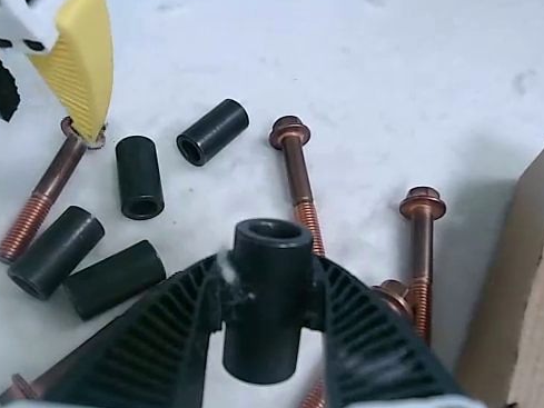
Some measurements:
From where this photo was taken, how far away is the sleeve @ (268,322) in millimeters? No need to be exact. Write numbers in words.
One hundred twenty-three millimetres
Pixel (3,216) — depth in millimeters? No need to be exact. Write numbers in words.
Two hundred eight millimetres
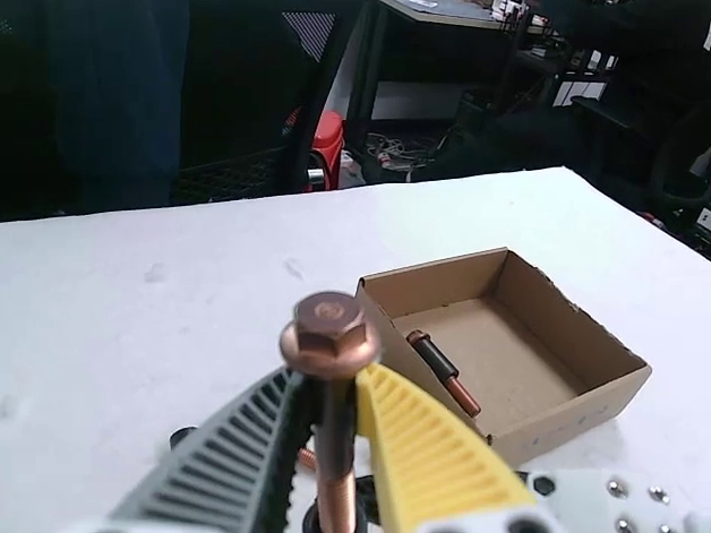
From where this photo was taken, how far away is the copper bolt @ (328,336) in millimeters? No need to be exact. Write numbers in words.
One hundred eighteen millimetres
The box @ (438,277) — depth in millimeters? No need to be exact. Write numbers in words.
Four hundred ninety millimetres
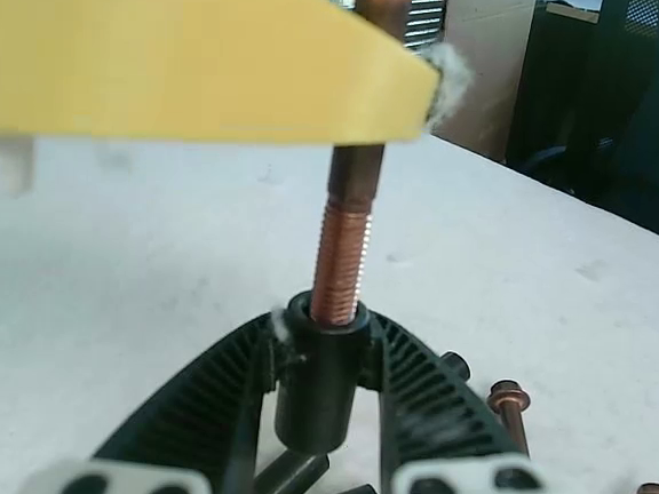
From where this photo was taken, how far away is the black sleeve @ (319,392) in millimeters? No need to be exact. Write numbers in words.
One hundred twenty-four millimetres
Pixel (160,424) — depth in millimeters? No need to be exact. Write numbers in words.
Ninety millimetres
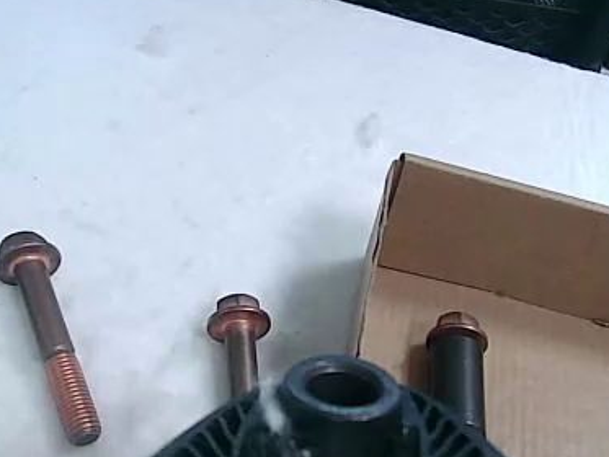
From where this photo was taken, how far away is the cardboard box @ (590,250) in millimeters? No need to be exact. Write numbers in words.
Three hundred thirteen millimetres
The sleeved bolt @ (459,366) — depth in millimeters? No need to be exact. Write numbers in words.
Two hundred eighty millimetres
